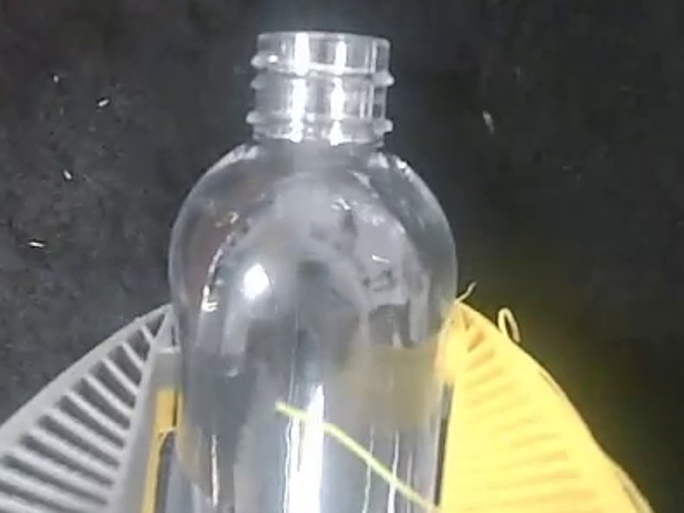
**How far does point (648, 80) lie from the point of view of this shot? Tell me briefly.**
The photo places point (648, 80) at a depth of 13.2 centimetres.

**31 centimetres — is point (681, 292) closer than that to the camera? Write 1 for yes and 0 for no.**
1

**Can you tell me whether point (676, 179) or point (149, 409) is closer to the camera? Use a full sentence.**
Of point (676, 179) and point (149, 409), the one in front from the camera's view is point (149, 409).

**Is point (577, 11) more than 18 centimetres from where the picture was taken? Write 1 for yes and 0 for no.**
0

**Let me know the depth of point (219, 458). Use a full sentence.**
In this image, the depth of point (219, 458) is roughly 10.4 centimetres.

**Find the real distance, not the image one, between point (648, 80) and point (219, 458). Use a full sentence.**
Measured in 3D, the distance from point (648, 80) to point (219, 458) is 9.1 centimetres.

